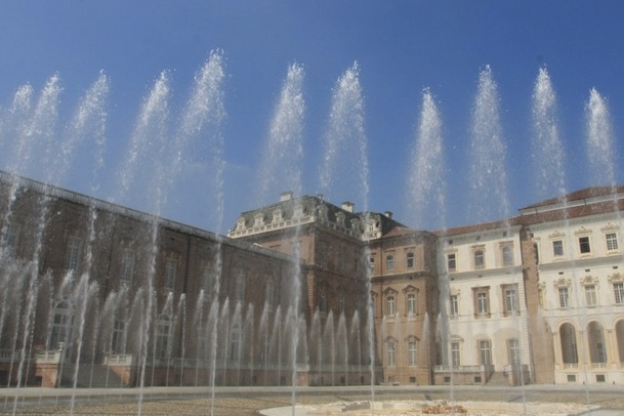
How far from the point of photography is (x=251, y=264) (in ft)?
154

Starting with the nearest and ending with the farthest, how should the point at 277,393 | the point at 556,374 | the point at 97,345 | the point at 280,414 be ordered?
the point at 280,414, the point at 277,393, the point at 97,345, the point at 556,374

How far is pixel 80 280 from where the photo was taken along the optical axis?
35507 millimetres

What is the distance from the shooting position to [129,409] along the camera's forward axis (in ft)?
58.0

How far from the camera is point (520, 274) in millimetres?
48263

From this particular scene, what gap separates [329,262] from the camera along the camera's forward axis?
53.5 meters

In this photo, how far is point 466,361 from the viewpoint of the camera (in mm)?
49605

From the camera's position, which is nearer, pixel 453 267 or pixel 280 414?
pixel 280 414

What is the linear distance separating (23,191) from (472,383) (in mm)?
38459

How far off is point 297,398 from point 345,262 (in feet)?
101

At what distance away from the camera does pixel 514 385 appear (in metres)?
43.0

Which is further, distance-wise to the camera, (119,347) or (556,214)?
(556,214)

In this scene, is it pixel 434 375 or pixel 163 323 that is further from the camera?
pixel 434 375

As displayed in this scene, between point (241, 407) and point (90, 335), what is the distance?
772 inches

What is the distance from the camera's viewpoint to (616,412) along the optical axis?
17.3 metres

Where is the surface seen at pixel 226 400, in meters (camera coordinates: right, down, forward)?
(-3.73, 8.56, 23.93)

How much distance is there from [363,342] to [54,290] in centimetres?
3082

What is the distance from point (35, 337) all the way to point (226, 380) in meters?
13.2

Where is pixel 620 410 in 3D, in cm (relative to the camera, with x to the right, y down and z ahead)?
(1094, 718, 1815)

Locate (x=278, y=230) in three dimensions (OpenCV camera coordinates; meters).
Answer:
(-3.55, 2.43, 57.73)

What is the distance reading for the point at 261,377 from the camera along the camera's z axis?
42029 millimetres

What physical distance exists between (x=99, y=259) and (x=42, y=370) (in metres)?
8.37

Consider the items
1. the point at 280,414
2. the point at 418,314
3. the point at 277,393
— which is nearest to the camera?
the point at 280,414
